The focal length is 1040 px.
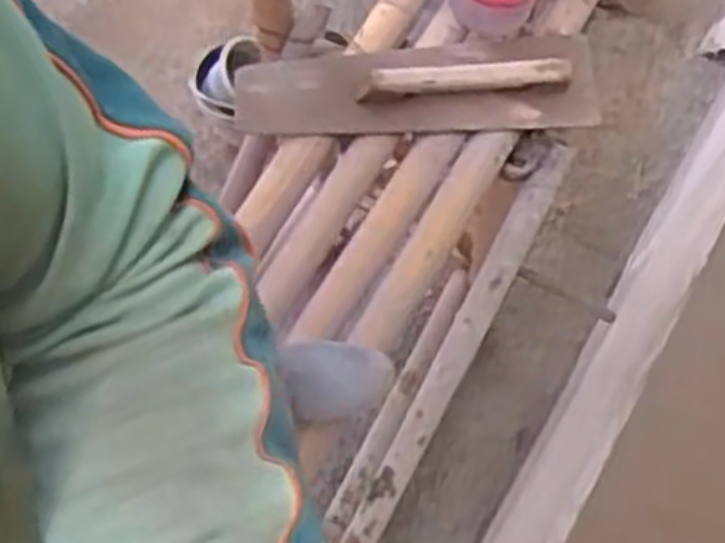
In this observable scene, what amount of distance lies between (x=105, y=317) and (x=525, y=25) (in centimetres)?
130.5

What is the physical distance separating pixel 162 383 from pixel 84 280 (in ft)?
0.137

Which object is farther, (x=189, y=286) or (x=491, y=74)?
(x=491, y=74)

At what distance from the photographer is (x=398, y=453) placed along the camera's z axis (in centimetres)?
180.9

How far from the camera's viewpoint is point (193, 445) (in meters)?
0.341

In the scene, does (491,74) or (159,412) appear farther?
(491,74)

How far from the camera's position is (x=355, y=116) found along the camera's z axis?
151.9cm

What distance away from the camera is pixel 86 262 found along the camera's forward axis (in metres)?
0.342

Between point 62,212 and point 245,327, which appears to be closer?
point 62,212

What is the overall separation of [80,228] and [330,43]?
4.346 ft

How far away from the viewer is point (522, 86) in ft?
4.874

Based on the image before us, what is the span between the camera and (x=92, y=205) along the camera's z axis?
33.8 cm

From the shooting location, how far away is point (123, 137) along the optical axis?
1.169 ft

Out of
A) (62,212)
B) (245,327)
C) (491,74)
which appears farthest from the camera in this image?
(491,74)

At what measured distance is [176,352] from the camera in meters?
0.352

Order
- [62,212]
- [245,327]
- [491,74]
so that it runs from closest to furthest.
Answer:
[62,212], [245,327], [491,74]

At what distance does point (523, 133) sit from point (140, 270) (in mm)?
1239

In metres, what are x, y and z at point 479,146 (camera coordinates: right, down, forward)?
(0.178, -0.190, 1.553)

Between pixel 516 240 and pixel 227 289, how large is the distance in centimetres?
132.9

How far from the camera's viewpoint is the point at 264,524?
34.1 centimetres

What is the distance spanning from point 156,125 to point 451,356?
1.418m

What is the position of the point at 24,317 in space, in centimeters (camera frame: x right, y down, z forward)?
(-10.7, 1.4, 34.3)

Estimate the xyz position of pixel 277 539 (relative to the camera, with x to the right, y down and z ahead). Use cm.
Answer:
(-2.6, 8.4, 34.2)
